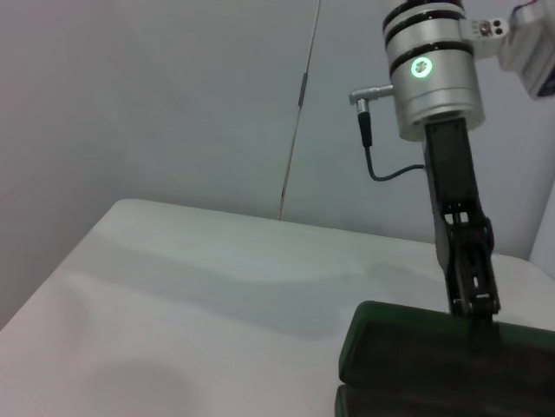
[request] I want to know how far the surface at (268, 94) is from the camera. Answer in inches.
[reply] approx. 26.2in
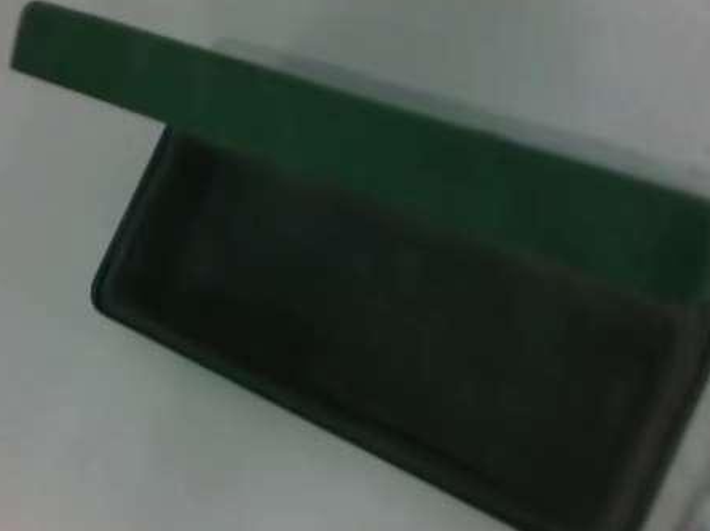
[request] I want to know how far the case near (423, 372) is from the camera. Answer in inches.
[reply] approx. 9.4in
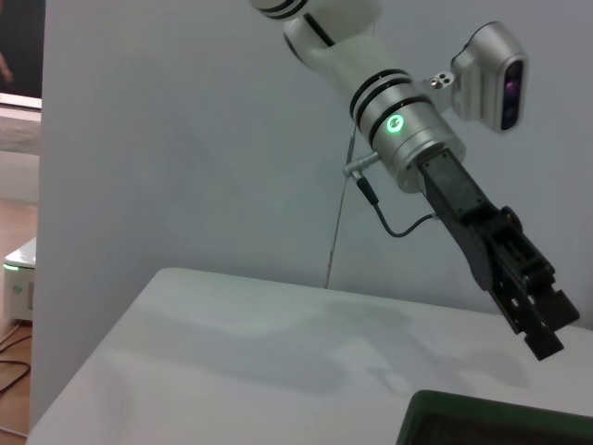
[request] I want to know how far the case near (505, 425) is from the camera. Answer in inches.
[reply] approx. 12.7in
